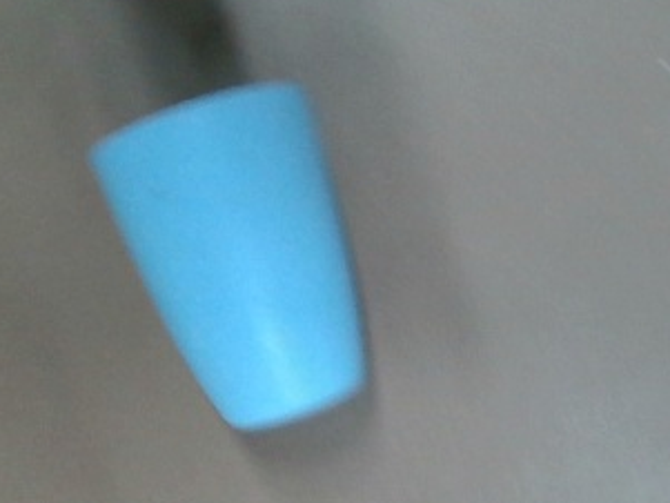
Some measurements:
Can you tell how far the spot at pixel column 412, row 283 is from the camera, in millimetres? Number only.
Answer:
332
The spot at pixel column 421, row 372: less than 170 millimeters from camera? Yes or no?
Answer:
no
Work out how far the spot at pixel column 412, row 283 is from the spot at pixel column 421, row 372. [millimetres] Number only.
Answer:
35
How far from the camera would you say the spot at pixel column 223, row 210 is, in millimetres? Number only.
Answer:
286
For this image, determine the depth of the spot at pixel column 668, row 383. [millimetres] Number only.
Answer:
318
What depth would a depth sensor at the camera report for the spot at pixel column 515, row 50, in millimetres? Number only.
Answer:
330
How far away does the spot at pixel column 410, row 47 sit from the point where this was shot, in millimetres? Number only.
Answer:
336
